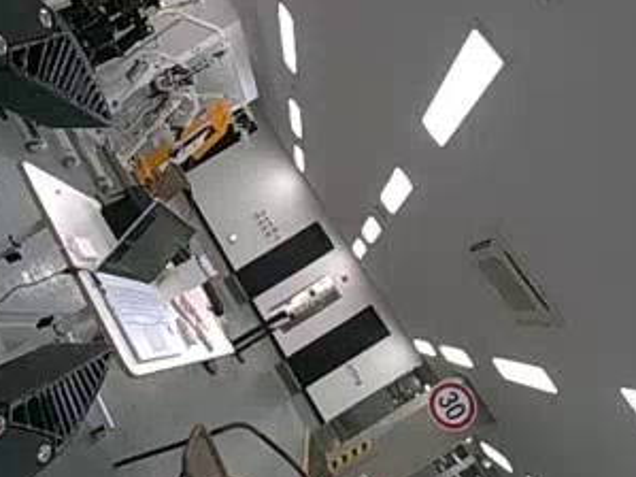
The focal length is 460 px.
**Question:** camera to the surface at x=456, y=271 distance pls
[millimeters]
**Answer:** 5296 mm

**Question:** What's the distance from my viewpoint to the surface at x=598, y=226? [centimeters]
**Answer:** 276.2 cm

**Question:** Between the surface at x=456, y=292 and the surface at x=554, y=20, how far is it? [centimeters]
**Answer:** 392.9 cm

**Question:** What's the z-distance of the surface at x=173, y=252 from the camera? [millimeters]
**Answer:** 1371 mm

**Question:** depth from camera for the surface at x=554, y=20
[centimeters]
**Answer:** 218.7 cm

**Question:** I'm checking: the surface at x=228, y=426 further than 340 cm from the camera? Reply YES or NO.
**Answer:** NO

